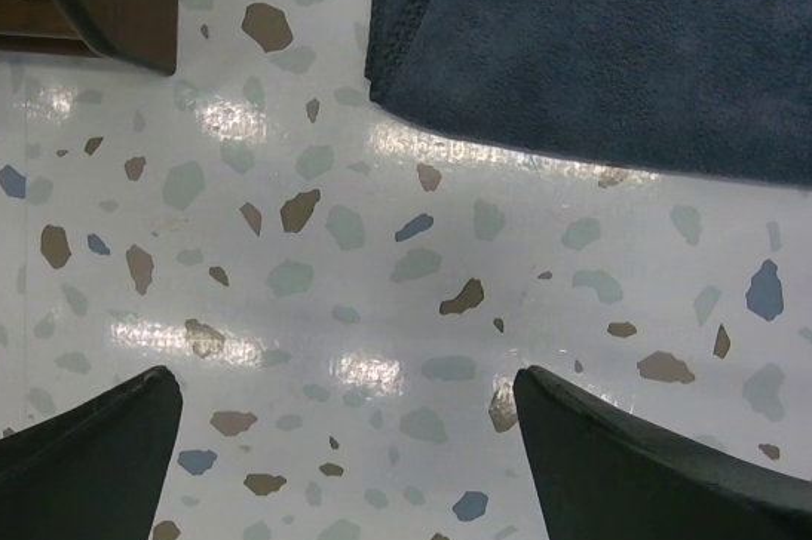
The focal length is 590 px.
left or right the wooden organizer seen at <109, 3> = left
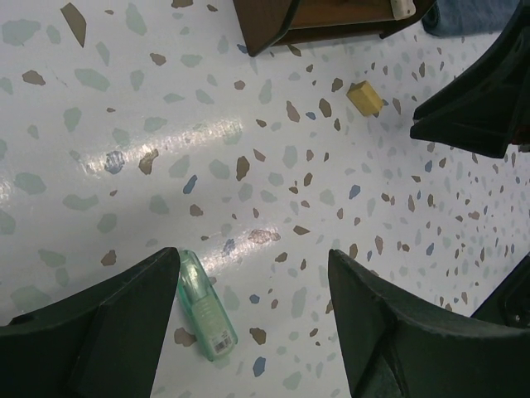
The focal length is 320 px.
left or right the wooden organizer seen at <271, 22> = right
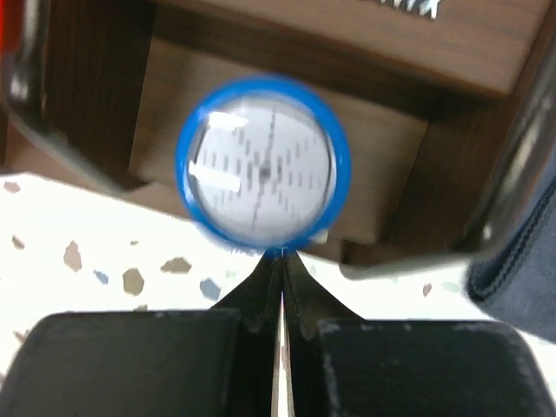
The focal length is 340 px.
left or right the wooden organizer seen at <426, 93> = right
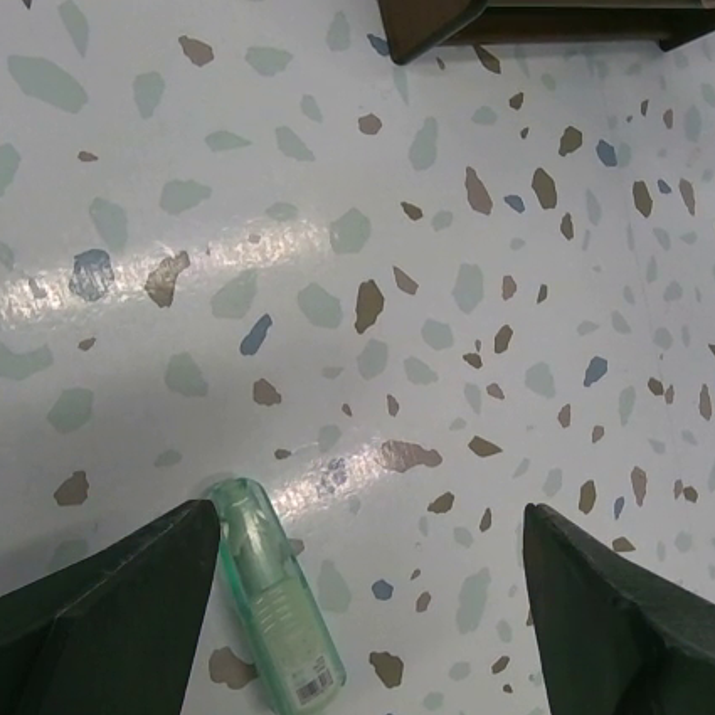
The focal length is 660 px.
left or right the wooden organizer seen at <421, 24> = right
